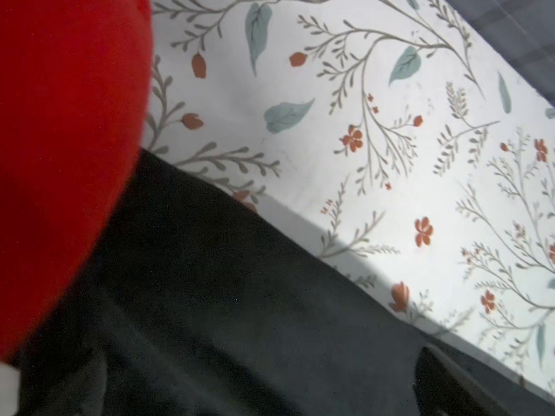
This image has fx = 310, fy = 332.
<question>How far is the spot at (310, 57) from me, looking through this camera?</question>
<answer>0.159 m</answer>
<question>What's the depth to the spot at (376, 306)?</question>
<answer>0.171 m</answer>
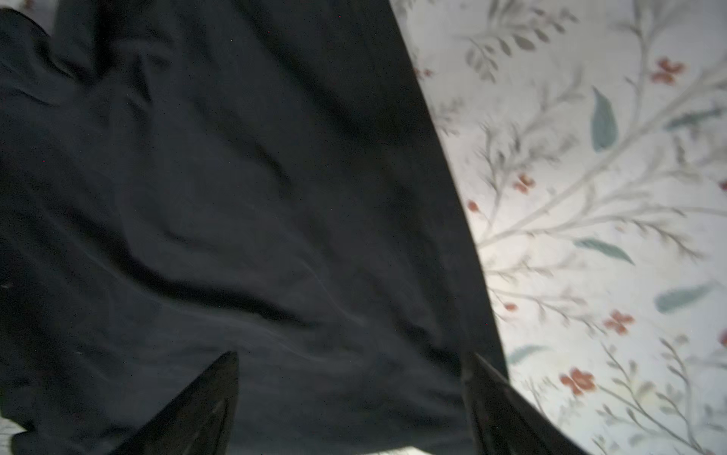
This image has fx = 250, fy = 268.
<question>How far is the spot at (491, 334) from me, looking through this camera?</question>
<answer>0.183 m</answer>
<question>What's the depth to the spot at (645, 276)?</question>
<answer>0.157 m</answer>
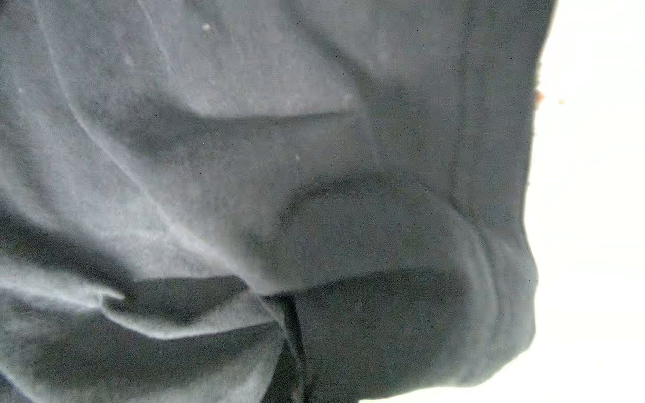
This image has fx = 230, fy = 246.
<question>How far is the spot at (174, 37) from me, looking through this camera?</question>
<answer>0.078 m</answer>
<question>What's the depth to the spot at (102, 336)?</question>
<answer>0.103 m</answer>
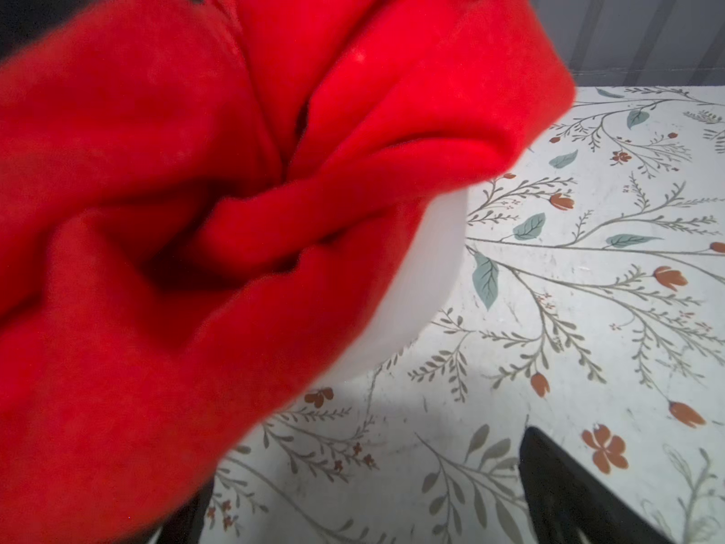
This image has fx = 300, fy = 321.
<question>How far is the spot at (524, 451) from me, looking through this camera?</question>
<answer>0.092 m</answer>
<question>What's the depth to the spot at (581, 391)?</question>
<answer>0.139 m</answer>
